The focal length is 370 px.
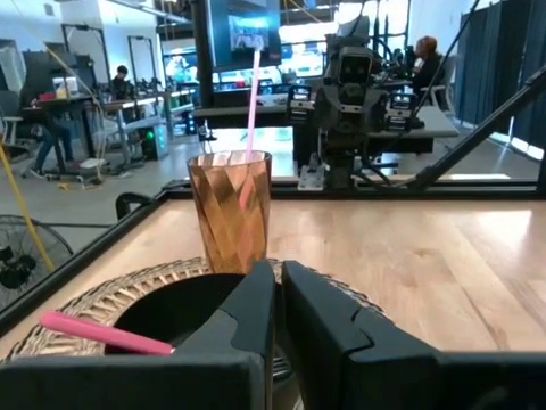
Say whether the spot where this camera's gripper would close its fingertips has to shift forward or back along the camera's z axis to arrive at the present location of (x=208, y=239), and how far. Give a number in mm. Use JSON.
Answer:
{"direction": "forward", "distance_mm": 278}

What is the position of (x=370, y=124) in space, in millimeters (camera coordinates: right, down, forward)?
(134, -112, 530)

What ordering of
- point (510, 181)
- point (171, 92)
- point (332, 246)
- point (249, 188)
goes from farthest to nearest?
point (171, 92), point (510, 181), point (332, 246), point (249, 188)

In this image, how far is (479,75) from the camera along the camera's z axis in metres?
4.836

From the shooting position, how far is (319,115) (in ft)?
1.798

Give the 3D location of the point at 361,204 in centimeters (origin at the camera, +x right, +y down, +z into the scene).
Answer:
(16.3, -0.1, 70.9)

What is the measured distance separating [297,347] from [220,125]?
115.4 cm

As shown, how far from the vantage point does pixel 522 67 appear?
4306 millimetres

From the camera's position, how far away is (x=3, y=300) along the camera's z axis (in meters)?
1.557

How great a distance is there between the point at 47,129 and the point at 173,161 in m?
1.579

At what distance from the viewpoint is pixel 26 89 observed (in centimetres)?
399.5

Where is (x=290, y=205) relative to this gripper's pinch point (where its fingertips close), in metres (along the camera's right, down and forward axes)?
(0.032, -0.019, 0.609)

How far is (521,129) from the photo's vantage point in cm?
377.9

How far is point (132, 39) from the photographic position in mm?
5086

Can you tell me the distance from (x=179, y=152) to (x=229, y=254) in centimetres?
515.3

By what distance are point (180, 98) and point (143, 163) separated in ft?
3.995

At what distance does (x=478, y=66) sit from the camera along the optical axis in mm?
4846

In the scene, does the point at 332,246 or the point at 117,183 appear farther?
the point at 117,183

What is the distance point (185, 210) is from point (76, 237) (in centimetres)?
242.6

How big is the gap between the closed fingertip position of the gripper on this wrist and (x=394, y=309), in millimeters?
329

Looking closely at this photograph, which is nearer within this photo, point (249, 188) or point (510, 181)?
point (249, 188)

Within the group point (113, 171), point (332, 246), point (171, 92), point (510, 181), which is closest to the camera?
point (332, 246)

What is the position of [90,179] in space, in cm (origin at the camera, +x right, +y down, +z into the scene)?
(-219.4, -30.8, 423.4)

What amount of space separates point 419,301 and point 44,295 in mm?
439

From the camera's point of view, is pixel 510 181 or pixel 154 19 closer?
pixel 510 181

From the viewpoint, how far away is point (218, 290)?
0.350 meters

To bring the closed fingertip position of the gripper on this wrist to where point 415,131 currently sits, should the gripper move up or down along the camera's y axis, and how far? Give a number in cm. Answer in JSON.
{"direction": "up", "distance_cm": 21.9}
